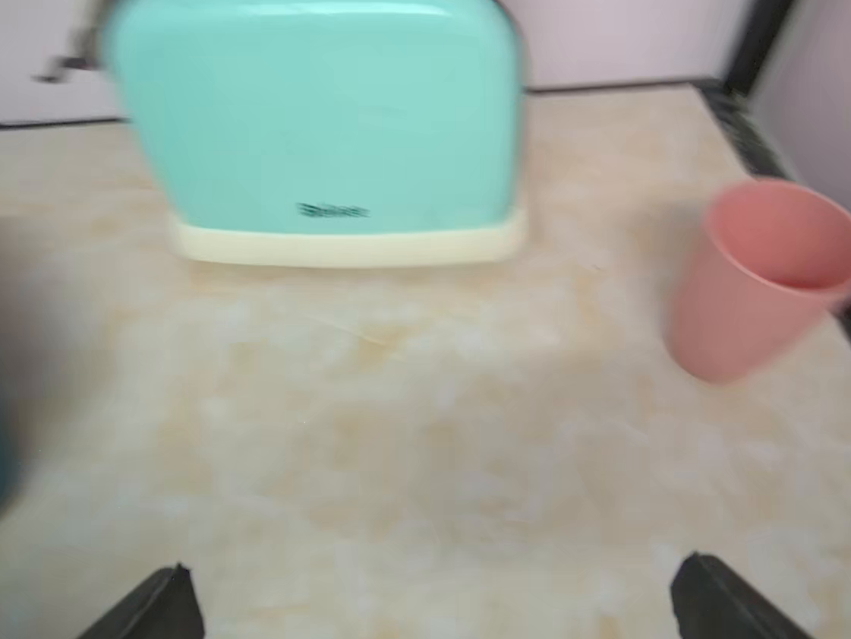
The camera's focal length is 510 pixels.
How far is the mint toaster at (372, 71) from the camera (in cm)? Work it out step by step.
Real size ≈ 24.3 cm
Edge pixels: (109, 75), (523, 69)
Size in the image = √((523 − 109)² + (75 − 69)²) = 414 px
Depth = focal length × real size ÷ size in the image = 510 × 24.3 ÷ 414 = 29.9 cm
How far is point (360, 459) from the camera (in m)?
0.321
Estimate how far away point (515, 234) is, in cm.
37.1
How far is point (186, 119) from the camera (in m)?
0.320
